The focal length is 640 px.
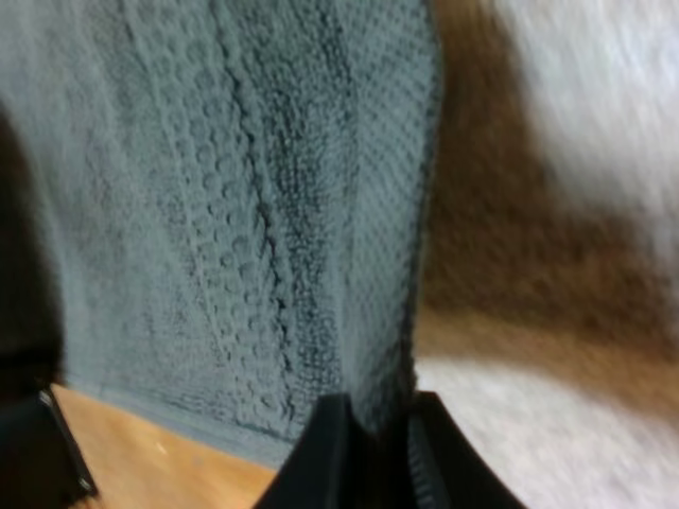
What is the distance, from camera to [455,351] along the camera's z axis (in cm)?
16.4

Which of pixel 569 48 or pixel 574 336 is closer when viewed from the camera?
pixel 569 48

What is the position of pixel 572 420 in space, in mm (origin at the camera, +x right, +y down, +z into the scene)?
(51, 36, 149)

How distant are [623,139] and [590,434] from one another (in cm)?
6.9

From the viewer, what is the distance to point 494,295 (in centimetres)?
14.8

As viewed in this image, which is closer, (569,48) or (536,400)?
(569,48)

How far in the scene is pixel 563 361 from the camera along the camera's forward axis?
143 millimetres

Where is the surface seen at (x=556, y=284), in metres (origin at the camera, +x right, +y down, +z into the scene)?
(0.044, 0.004, 0.136)

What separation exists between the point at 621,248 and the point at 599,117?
0.084ft

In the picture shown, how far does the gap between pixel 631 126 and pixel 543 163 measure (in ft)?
0.06

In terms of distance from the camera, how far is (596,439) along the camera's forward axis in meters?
0.15

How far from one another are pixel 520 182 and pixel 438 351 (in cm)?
5.5

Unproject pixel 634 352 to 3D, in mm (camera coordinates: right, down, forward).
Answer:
(58, 18, 131)

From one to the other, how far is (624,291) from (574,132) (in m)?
0.03

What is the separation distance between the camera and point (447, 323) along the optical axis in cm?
16.2

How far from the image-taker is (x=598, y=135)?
11.7cm

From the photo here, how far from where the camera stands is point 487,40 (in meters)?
0.12

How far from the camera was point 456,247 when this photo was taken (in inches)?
5.87

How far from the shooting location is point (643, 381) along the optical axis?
0.13 meters
